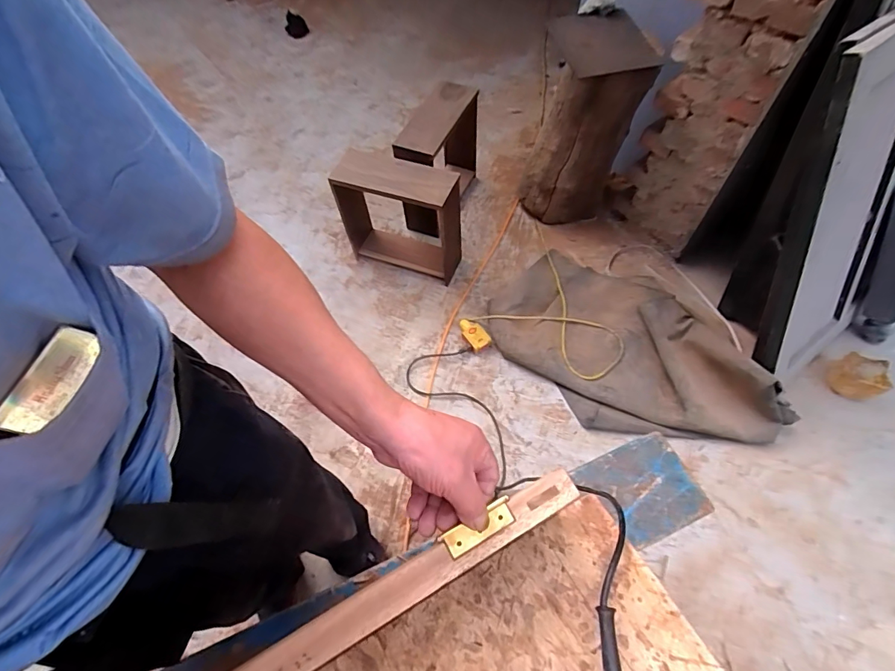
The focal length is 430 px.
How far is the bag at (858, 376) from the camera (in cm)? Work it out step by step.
Opposite edges: (825, 379), (891, 379)
True size ~ 19.6 cm
Size in pixels = 891 - 825 = 66 px
Depth = focal length * true size / size in pixels = 430 * 19.6 / 66 = 127.7 cm
